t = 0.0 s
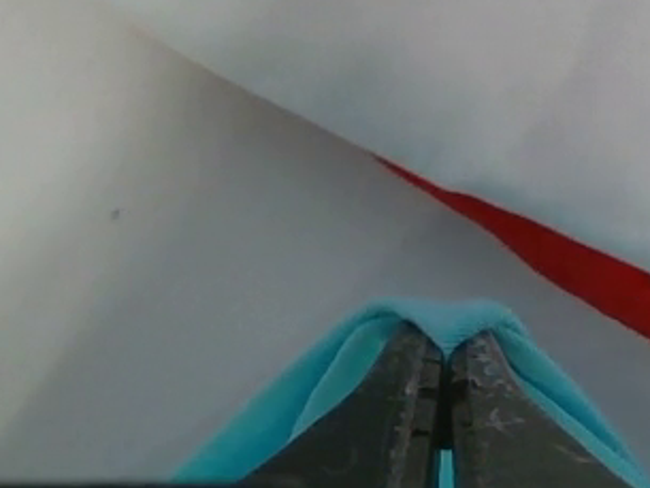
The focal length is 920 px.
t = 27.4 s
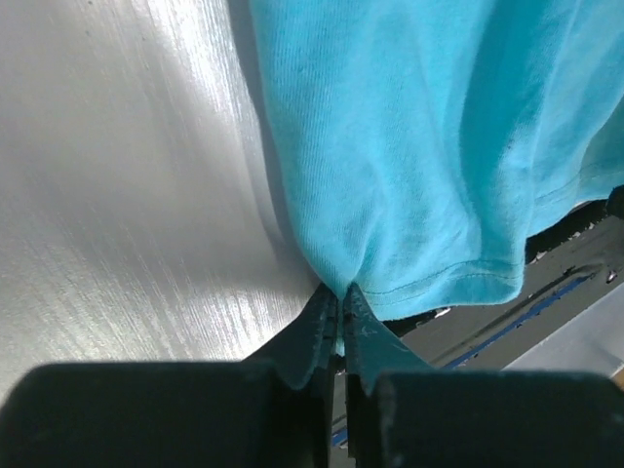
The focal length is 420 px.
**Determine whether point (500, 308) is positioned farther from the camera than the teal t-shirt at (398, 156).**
yes

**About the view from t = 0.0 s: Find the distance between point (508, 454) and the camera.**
Around 8.7 centimeters.

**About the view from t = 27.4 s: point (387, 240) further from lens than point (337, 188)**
yes

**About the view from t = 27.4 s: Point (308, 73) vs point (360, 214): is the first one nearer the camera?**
yes

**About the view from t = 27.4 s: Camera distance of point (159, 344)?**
Approximately 12.5 centimeters.

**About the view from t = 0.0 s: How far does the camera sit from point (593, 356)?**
Depth: 25.6 centimeters.

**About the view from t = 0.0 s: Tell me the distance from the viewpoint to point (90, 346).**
Somewhere near 25.9 centimeters.

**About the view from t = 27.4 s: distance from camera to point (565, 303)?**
I'd say 30.7 centimeters.

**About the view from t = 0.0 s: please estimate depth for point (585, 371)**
Close to 25.6 centimeters.

